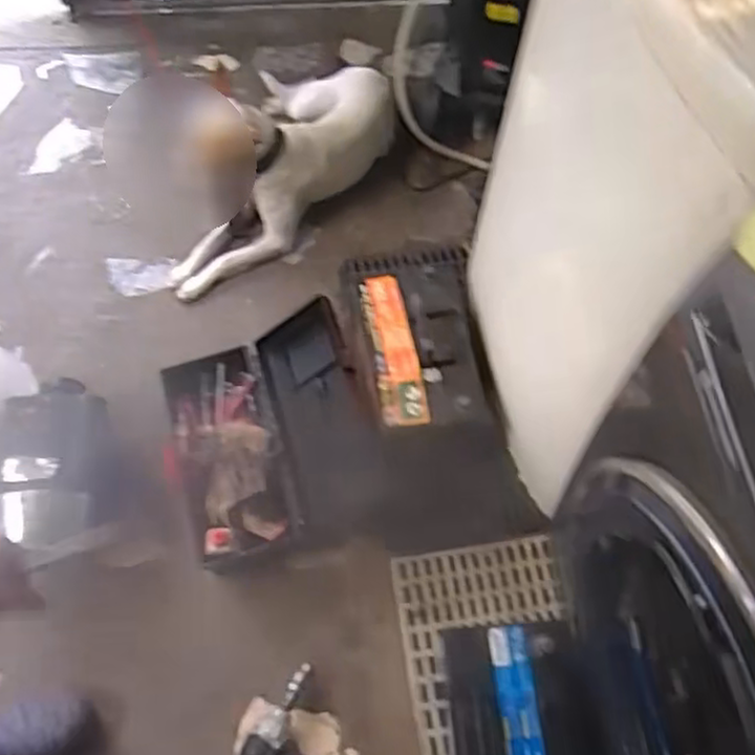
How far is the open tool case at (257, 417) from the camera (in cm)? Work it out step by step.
Edges: (278, 324), (335, 537)
True span ≈ 37.0 cm
Apparent span = √((335 - 278)² + (537 - 324)²) = 220 px
Focal length ≈ 750 px
Distance from the camera = focal length · true span / apparent span = 750 · 37.0 / 220 = 126.1 cm
